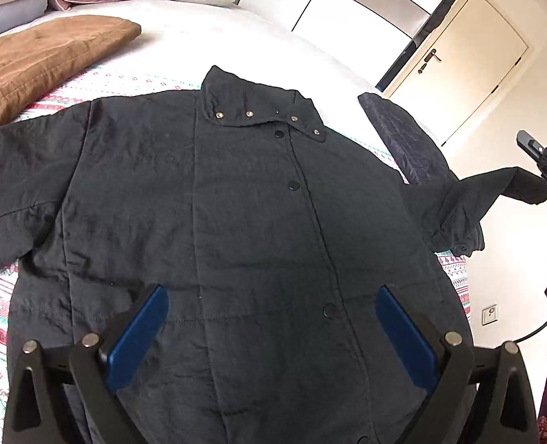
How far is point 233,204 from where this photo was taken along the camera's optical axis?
0.245m

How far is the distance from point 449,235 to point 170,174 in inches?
18.32

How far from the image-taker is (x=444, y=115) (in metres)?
1.973

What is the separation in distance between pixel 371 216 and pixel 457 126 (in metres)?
2.624

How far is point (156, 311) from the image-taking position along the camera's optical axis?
0.091 meters

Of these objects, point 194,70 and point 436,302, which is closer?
point 436,302

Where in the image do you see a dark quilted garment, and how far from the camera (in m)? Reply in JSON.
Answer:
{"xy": [402, 136], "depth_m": 0.587}

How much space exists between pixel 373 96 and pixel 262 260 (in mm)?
710

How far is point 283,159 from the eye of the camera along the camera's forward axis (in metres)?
0.321

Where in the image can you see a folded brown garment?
(38, 60)

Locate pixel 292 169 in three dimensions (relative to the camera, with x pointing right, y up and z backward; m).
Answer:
(0.024, 0.068, -0.318)

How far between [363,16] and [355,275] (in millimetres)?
2104

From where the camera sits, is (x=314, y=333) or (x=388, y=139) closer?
(x=314, y=333)

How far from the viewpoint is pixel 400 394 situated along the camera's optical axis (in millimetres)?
191

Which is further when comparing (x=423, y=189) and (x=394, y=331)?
(x=423, y=189)

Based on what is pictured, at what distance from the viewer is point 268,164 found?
0.988 ft

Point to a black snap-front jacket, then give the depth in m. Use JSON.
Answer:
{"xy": [240, 205], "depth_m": 0.248}

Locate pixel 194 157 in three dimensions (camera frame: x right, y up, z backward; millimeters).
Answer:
(-86, 71, -255)

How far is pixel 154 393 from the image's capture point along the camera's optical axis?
0.397ft

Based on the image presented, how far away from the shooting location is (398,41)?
4.484ft
